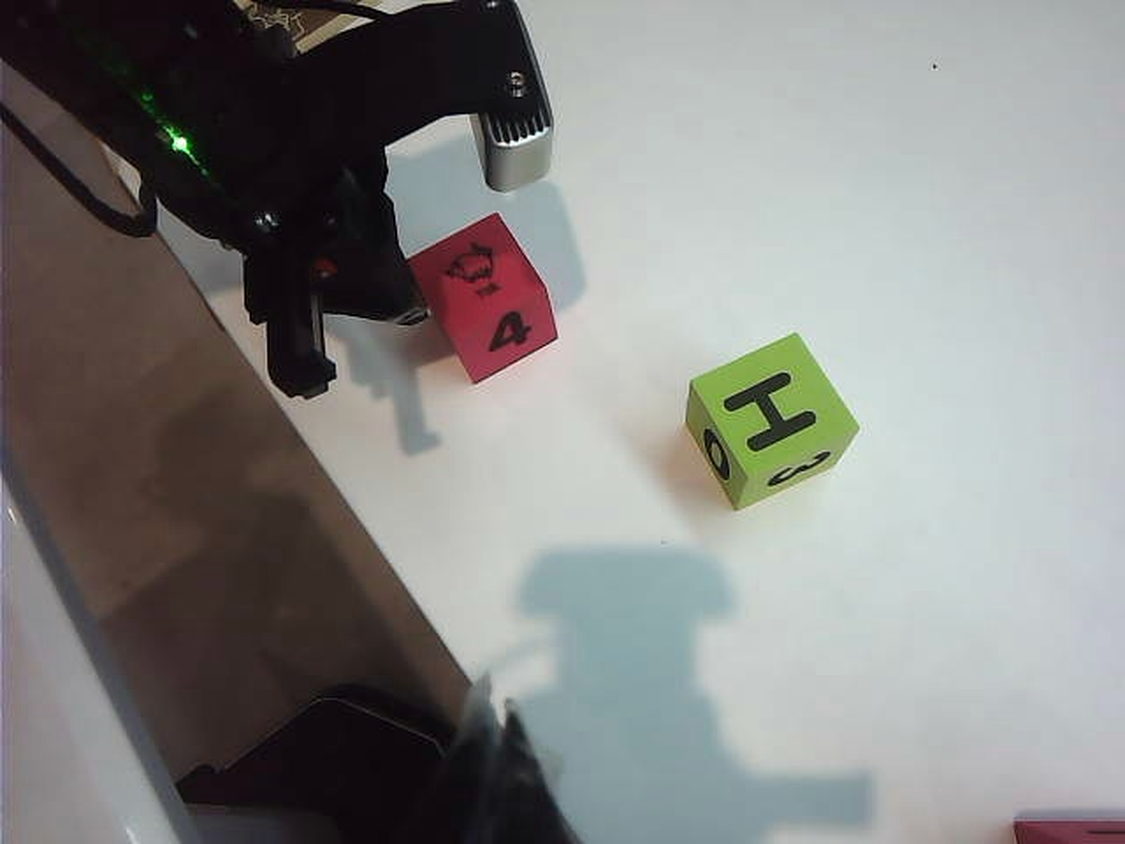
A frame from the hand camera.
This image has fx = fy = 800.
Which of the red block near (482,289) or the green block near (770,422) has the larger y coordinate if y increases downward in the image? Format: JSON
Answer: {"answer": "the green block"}
Cutting the print down the middle and keeping only the right piece, would you still have most of the green block near (770,422)? Format: JSON
Answer: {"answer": "yes"}
If a cover slid in from the right edge of the image, would the green block near (770,422) be hidden after or before the red block near (482,289)? Format: JSON
Answer: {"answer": "before"}
